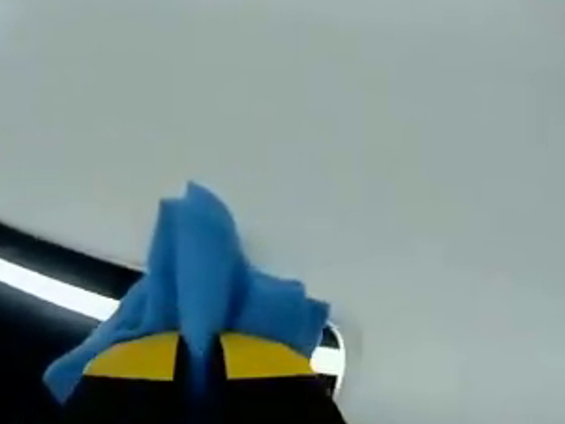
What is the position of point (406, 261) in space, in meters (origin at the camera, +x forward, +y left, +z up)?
(0.154, -0.050, -0.021)

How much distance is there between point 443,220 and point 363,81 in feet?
0.277

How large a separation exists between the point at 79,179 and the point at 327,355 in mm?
139

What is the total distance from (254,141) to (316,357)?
0.330ft

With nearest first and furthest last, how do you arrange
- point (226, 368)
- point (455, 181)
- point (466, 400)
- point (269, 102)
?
point (226, 368) < point (466, 400) < point (455, 181) < point (269, 102)

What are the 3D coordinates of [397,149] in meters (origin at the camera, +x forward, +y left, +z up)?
(0.179, -0.054, 0.027)

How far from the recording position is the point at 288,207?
0.545 ft

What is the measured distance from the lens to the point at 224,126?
0.613ft

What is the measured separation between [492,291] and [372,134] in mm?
91

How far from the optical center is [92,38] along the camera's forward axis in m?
0.228

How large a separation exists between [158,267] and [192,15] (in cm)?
18.5

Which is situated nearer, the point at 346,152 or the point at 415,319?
the point at 415,319

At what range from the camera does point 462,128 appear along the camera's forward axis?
18.3cm

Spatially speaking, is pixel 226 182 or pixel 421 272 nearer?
pixel 421 272

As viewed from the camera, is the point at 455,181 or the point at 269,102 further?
the point at 269,102

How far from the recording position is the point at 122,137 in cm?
18.6

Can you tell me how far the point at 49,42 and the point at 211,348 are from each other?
25.1cm

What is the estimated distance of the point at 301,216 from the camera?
0.164 m

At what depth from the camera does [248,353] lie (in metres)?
0.100

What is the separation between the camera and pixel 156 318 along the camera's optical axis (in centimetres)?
11.5

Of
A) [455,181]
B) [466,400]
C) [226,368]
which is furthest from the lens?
[455,181]

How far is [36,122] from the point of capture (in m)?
0.194

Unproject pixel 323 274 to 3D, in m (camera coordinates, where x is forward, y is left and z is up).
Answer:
(0.153, -0.017, -0.024)
